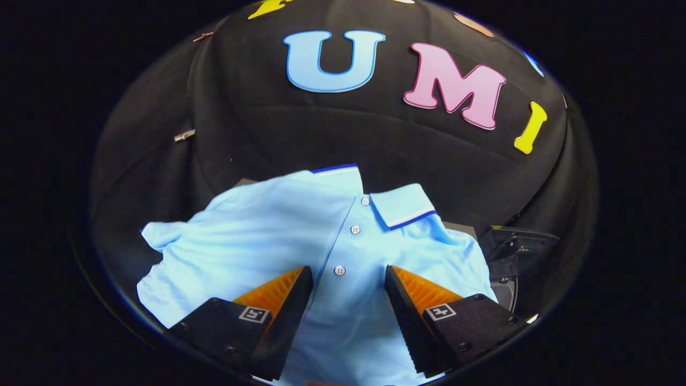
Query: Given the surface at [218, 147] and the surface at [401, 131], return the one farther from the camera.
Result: surface at [218, 147]
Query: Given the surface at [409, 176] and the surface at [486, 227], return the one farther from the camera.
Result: surface at [486, 227]
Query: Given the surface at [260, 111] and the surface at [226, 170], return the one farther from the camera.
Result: surface at [226, 170]
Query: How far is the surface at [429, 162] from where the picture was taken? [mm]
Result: 624
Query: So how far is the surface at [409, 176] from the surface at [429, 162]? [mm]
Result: 109
